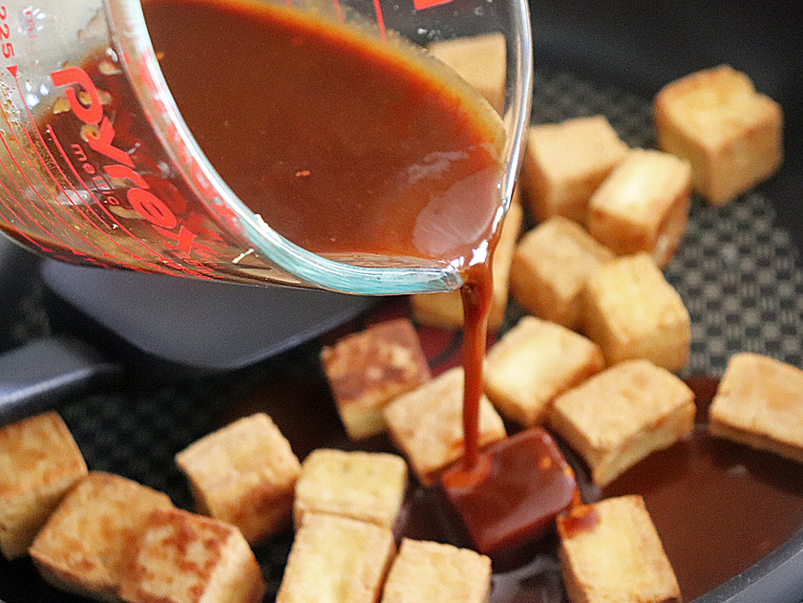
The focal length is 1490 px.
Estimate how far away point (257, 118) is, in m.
0.257
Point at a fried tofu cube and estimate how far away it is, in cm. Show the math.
Pixel: (623, 417)
Endpoints: (561, 436), (691, 392)
Span in pixels = √((691 - 561)² + (436 - 392)²) = 137 px
Real span ≈ 2.8 cm
Distance = focal length · real span / span in pixels = 1490 · 2.8 / 137 = 30.5 cm
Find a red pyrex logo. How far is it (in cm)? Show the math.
Pixel: (118, 157)
Endpoints: (61, 69), (187, 254)
Span in pixels = √((187 - 61)² + (254 - 69)²) = 224 px
Real span ≈ 3.3 cm
Distance = focal length · real span / span in pixels = 1490 · 3.3 / 224 = 22.0 cm
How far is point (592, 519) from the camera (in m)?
0.288
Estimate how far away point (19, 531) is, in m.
0.295
